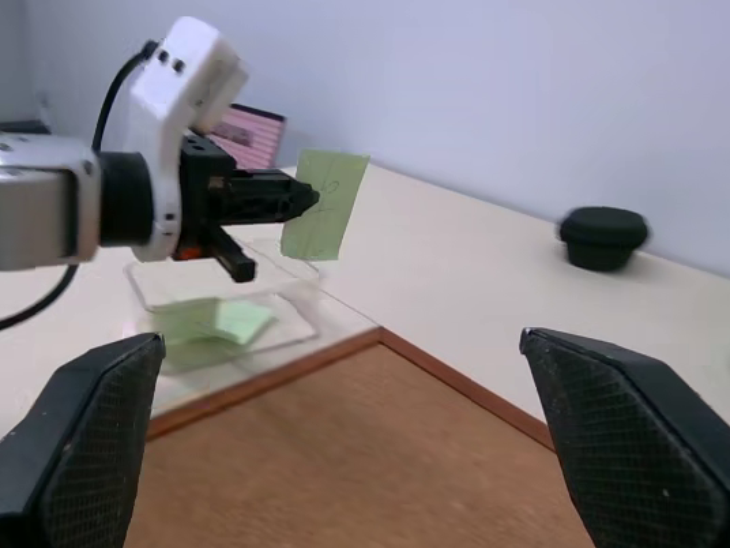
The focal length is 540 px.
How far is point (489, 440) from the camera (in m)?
0.33
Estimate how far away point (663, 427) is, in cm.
6.5
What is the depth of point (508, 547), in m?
0.26
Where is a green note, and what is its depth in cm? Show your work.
Pixel: (313, 237)
Edge pixels: (311, 259), (335, 152)
Apparent size = √((335 − 311)² + (259 − 152)²) = 110 px
Actual size ≈ 7.5 cm
Depth = focal length × actual size ÷ apparent size = 540 × 7.5 ÷ 110 = 36.8 cm
